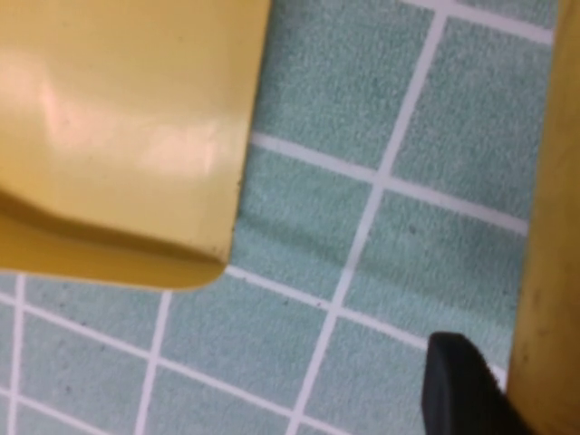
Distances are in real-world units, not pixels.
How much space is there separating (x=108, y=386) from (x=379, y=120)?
4.90 inches

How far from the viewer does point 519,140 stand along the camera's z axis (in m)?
0.125

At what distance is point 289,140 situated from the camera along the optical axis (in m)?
0.137

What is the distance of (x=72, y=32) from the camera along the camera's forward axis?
0.139 metres

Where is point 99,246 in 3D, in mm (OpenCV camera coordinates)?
(-55, 5, 161)

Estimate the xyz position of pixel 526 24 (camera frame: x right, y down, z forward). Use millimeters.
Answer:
(50, -43, 117)

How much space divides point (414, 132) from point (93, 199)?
89 millimetres

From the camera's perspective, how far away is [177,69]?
0.137 metres

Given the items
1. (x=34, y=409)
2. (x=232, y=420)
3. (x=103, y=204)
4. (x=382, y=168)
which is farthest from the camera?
(x=34, y=409)

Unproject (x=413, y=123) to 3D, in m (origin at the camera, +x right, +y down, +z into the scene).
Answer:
(0.029, -0.025, 0.129)

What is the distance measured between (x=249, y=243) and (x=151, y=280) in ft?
0.107

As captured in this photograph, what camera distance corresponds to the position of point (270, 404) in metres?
0.169

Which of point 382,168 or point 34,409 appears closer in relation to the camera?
point 382,168

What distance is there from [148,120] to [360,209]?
0.196ft

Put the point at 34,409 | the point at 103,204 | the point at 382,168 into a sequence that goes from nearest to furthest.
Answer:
the point at 382,168, the point at 103,204, the point at 34,409

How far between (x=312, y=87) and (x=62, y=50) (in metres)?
0.065

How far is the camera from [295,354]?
160mm

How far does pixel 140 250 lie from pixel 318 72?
0.235ft

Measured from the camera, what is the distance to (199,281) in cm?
15.8

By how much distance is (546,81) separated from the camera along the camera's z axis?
4.70 inches

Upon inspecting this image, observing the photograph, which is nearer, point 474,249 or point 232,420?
point 474,249

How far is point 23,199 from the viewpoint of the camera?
0.160m

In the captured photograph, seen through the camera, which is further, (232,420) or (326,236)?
(232,420)
